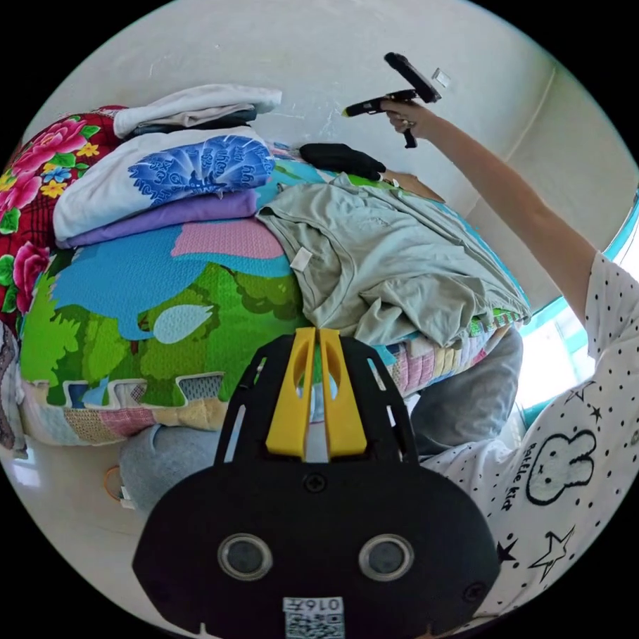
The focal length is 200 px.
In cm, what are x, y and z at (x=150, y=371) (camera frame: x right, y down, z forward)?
(-19.2, 5.7, 17.2)

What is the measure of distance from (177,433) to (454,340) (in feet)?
1.540

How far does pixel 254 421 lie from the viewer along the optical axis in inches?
2.61

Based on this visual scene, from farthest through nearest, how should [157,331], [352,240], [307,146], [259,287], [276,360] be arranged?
[307,146] → [352,240] → [259,287] → [157,331] → [276,360]

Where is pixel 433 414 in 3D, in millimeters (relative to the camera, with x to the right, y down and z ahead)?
(357, 294, 520)

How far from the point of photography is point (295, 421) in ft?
0.222

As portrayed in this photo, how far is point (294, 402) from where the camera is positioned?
0.245 feet

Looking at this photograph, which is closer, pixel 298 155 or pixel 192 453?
pixel 192 453

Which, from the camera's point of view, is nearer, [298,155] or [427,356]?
[427,356]

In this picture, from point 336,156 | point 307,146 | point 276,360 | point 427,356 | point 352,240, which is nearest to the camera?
point 276,360

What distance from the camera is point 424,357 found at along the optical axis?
0.331 metres

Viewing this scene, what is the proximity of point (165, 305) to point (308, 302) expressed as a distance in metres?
0.197

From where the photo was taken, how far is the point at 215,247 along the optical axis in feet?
0.956

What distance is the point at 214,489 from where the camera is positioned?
3.9cm

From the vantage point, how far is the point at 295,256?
0.322 meters

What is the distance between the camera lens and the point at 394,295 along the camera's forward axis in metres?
0.296

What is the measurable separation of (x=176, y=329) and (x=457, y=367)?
0.531 m

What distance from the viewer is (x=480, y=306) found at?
0.350 metres

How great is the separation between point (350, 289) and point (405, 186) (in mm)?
1019

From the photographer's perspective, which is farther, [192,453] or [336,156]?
[336,156]

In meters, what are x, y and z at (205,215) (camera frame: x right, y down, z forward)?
(-0.212, -0.194, 0.307)

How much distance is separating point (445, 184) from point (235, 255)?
1.875 meters

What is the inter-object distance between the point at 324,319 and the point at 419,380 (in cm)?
23.1
